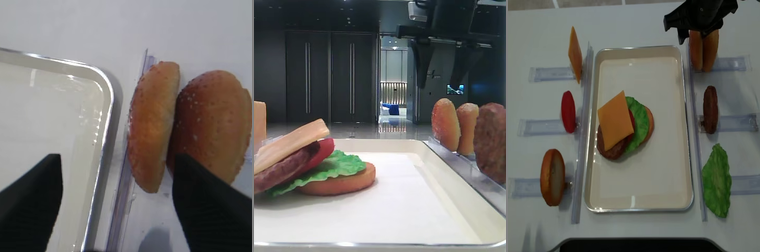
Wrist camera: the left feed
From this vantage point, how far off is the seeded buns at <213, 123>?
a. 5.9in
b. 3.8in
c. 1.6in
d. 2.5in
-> a. 5.9in
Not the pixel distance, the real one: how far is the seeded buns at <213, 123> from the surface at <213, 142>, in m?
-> 0.011m.
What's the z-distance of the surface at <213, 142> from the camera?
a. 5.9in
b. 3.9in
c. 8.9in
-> a. 5.9in
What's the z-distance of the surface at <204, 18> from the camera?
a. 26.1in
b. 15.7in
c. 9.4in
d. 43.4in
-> c. 9.4in
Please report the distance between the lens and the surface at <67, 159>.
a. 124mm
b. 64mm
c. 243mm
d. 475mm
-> c. 243mm
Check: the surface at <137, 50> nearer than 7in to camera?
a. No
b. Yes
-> a. No
